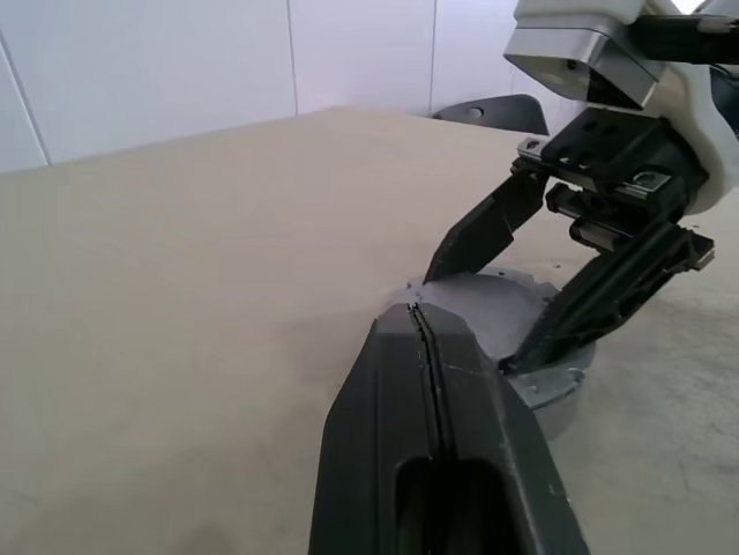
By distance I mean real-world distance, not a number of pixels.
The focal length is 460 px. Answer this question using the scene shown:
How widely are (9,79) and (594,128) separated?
0.602 m

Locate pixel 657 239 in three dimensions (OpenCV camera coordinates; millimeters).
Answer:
(97, -15, 150)

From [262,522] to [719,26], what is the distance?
19.3 centimetres

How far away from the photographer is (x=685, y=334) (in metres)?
0.218

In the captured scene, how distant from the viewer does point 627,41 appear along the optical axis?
0.134 m

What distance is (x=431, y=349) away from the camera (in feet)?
0.241

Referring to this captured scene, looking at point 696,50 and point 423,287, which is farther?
point 423,287

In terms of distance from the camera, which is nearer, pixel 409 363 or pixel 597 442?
pixel 409 363

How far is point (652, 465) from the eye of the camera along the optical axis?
0.506 ft

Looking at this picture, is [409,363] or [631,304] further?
[631,304]

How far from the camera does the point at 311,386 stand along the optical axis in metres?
0.195

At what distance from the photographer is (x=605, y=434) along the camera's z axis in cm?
16.4

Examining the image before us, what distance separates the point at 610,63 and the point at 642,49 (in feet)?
0.037

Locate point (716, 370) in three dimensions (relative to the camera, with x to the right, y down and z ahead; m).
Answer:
(0.152, 0.038, 0.196)

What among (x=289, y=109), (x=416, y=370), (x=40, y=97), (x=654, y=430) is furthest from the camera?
(x=289, y=109)

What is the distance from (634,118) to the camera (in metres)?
0.159

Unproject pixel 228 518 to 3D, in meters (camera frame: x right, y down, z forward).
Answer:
(-0.045, 0.075, 0.144)

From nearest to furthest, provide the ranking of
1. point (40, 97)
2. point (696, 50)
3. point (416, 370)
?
point (416, 370) < point (696, 50) < point (40, 97)

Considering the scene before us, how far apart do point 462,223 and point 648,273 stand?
0.256 feet

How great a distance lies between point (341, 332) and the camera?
22.4cm

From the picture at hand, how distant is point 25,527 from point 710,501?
0.713 feet

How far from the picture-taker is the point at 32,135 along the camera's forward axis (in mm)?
525

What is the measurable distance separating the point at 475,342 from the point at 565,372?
10.8cm
